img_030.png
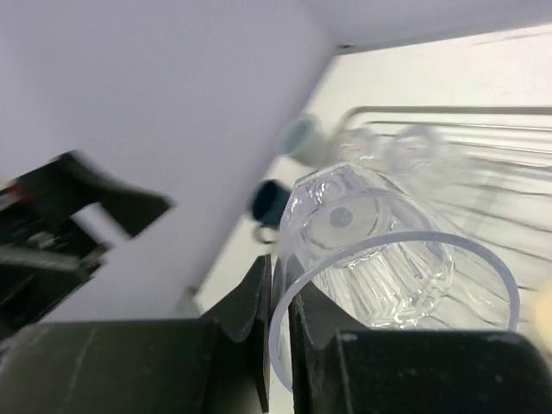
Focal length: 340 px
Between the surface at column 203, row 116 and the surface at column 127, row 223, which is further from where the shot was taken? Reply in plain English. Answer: The surface at column 203, row 116 is the more distant one.
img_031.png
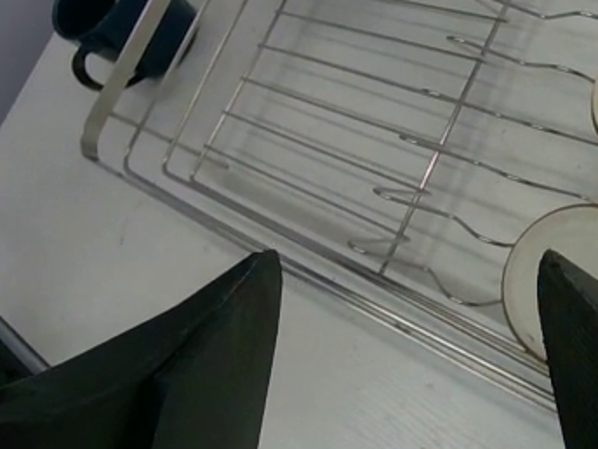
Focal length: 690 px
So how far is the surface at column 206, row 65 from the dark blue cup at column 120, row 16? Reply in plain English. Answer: ~7.8 centimetres
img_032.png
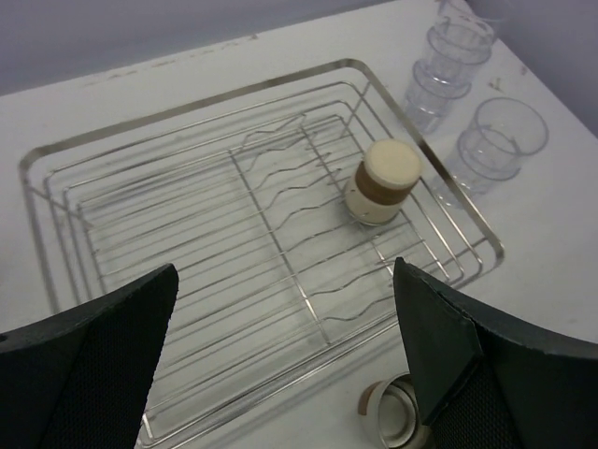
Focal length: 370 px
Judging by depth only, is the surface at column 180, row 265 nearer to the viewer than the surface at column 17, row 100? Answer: yes
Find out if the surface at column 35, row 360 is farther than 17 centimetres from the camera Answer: no
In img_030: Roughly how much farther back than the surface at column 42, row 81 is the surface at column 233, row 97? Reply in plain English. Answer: It's 18.8 centimetres farther away.
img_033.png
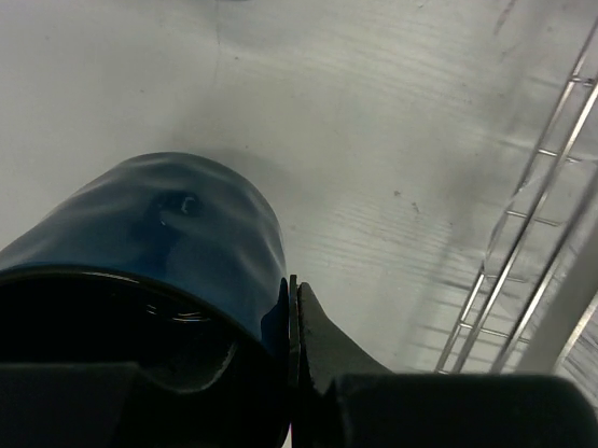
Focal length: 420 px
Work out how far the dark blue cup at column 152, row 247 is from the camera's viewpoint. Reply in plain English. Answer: Roughly 10.0 centimetres from the viewpoint.
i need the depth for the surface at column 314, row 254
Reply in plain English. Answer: About 22.4 centimetres from the camera.
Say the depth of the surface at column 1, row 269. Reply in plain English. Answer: Somewhere near 8.5 centimetres.
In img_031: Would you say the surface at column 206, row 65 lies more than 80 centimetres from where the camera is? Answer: no
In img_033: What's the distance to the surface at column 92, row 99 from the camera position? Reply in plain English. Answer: Its depth is about 20.3 centimetres.
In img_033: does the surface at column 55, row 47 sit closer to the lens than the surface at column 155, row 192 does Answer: no
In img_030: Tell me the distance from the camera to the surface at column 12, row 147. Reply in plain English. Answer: Around 60.3 centimetres.
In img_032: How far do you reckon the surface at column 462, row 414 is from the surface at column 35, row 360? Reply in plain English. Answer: The distance is about 9.5 centimetres.
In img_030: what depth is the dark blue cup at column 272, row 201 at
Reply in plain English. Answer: Approximately 67.5 centimetres.
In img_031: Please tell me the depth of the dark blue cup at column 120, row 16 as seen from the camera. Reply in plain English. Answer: I'd say 56.7 centimetres.
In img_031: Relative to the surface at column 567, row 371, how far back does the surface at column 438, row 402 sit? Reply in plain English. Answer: The surface at column 438, row 402 is farther by 27.8 centimetres.
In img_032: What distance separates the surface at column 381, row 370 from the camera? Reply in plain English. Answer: I'd estimate 40.8 centimetres.
